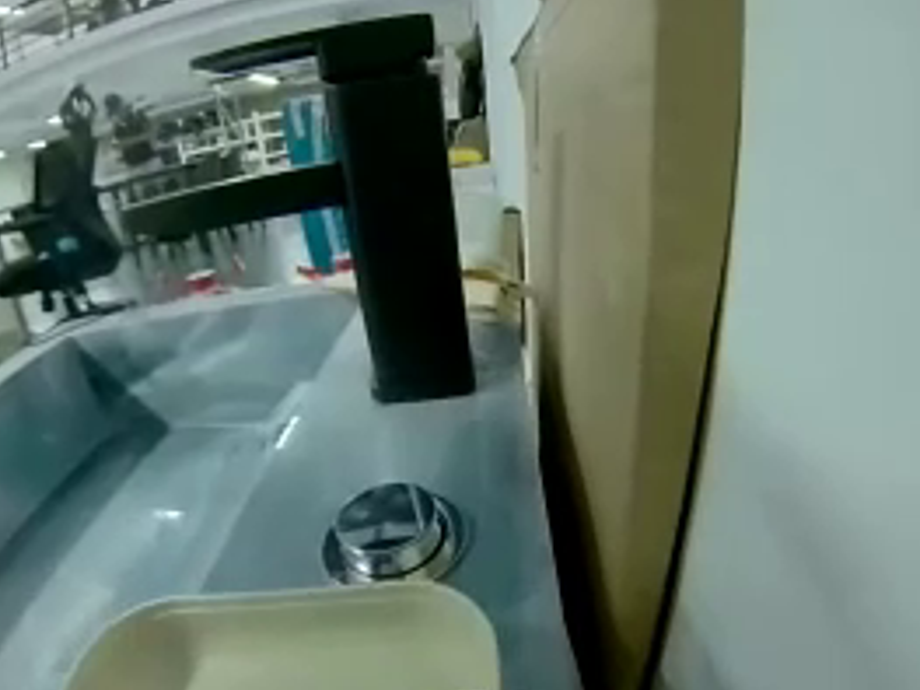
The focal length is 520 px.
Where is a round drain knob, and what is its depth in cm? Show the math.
Location: (390, 537)
Edge pixels: (325, 534), (465, 528)
Size in pixels = √((465 − 325)² + (534 − 528)²) = 140 px
True size ≈ 4.8 cm
Distance from the camera = focal length × true size / size in pixels = 520 × 4.8 / 140 = 17.8 cm
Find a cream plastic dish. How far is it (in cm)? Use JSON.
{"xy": [260, 670], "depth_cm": 13.6}
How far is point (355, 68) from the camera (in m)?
0.179
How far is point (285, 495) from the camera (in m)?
0.206
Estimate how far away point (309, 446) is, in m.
0.236
